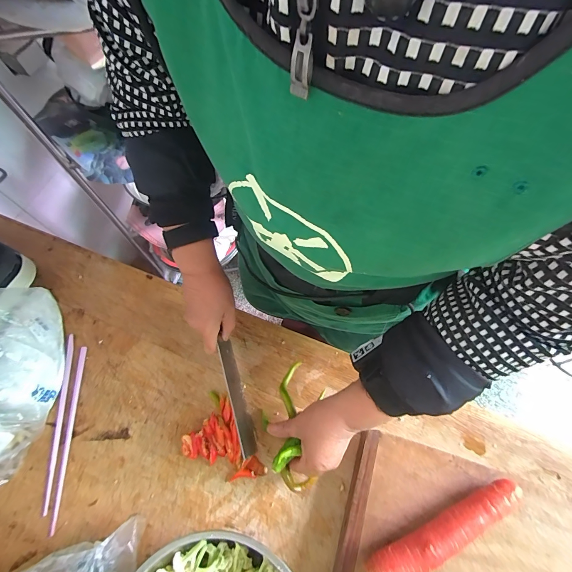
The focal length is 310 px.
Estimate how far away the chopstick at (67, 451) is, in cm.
44.2
